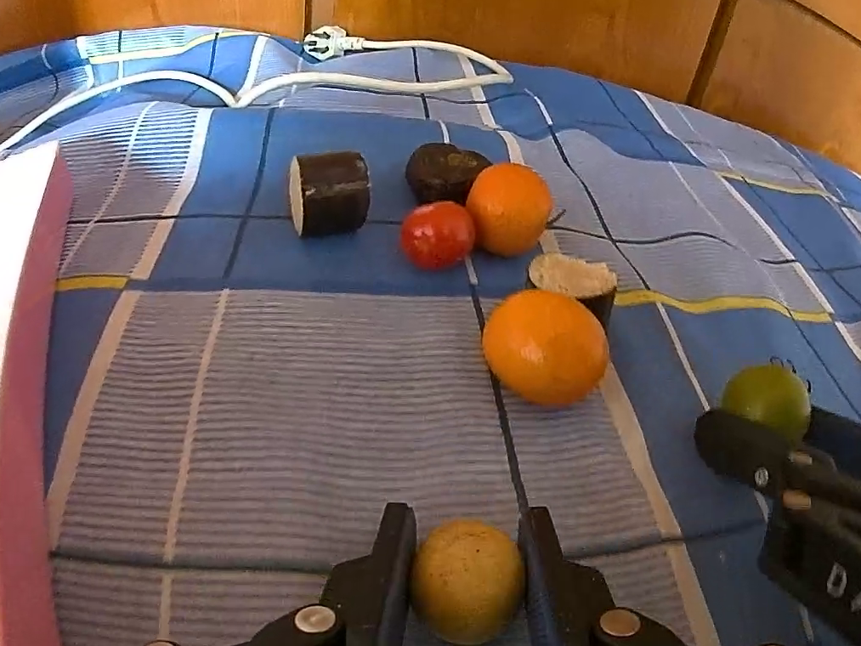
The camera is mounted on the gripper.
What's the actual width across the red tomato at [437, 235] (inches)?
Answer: 1.1 inches
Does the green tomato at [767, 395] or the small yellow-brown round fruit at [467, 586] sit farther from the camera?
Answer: the green tomato
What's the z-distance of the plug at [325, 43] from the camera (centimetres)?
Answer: 35.0 centimetres
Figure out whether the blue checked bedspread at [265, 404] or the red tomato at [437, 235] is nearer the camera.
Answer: the blue checked bedspread
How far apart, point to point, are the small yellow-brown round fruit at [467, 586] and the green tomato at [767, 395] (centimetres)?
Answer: 11.3 centimetres
